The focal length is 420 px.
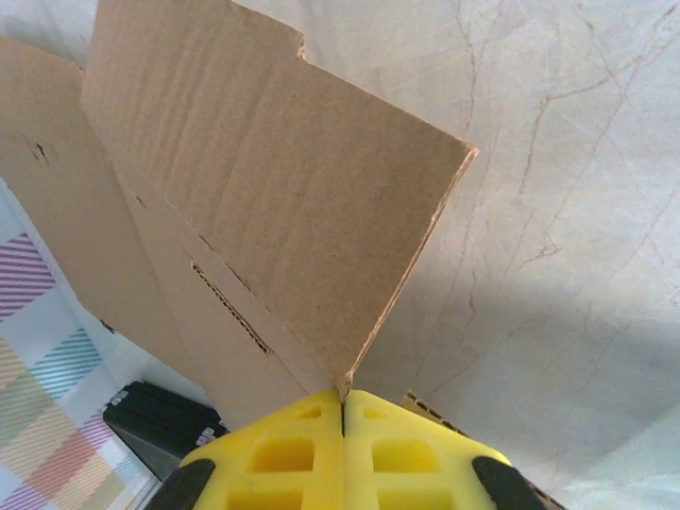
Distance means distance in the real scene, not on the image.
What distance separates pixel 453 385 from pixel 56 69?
30.1cm

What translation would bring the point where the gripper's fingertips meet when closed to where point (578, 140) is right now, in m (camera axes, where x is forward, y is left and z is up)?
(0.055, -0.085, 0.076)

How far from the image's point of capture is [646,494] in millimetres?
242

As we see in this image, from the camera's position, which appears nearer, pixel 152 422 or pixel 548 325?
pixel 548 325

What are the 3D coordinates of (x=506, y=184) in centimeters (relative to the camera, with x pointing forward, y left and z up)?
(17.0, -7.0, 2.9)

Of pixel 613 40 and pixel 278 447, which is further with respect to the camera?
pixel 613 40

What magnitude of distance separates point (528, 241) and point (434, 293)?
2.38 inches

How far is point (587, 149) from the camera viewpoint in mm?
148

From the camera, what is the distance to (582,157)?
0.150 metres

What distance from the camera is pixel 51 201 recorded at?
1.157 feet

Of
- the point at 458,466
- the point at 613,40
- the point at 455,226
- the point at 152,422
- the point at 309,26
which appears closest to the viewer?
the point at 458,466

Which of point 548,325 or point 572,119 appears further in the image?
point 548,325

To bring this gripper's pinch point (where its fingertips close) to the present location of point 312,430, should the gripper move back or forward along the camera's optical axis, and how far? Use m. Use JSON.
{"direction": "back", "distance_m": 0.020}

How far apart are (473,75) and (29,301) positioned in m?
0.553

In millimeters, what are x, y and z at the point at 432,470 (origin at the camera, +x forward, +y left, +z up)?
(66, -16, -34)

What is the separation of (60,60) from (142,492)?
0.929 m

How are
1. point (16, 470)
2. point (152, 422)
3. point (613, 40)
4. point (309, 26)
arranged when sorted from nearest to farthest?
point (613, 40), point (309, 26), point (152, 422), point (16, 470)

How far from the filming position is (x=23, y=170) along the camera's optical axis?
34.4 cm

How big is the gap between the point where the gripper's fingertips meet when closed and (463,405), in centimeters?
20.9

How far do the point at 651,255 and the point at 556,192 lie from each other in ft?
0.143

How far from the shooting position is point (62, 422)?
612 mm

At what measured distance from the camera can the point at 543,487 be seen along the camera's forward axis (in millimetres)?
288

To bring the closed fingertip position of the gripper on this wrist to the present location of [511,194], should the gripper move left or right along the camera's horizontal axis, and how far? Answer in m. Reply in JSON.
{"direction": "right", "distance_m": 0.071}

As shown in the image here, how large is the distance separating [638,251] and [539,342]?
0.229ft

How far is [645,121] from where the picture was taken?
135 mm

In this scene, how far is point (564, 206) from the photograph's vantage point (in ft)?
0.538

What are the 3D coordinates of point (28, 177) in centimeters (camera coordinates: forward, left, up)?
(35.0, 26.0, 6.7)
